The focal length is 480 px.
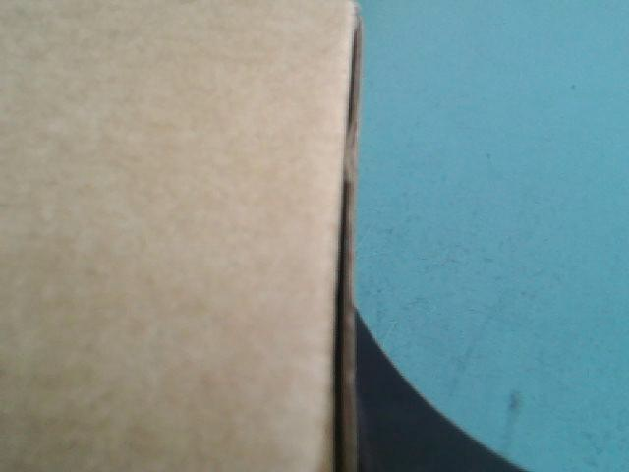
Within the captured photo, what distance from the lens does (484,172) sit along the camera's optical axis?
307 millimetres

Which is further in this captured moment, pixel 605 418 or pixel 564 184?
pixel 564 184

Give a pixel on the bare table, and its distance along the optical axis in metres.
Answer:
[492, 178], 0.306 metres

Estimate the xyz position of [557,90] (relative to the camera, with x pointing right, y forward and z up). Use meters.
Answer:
(0.168, 0.337, 0.084)

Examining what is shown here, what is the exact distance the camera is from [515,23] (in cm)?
35.9

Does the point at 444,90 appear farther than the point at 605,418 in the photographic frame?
Yes

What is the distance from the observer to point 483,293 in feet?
0.91

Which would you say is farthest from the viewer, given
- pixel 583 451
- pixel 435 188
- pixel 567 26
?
pixel 567 26

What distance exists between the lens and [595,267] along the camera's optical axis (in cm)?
28.8

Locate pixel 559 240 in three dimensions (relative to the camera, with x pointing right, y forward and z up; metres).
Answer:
(0.147, 0.293, -0.016)

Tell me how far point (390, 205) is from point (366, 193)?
0.054ft

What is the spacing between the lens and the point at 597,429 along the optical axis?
0.828ft

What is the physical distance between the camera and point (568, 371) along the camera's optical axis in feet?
0.86

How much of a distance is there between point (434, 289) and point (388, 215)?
0.164 ft

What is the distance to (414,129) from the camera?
316 mm

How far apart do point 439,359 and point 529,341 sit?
2.04 inches

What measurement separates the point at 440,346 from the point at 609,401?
0.09 metres

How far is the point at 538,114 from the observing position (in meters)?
0.33
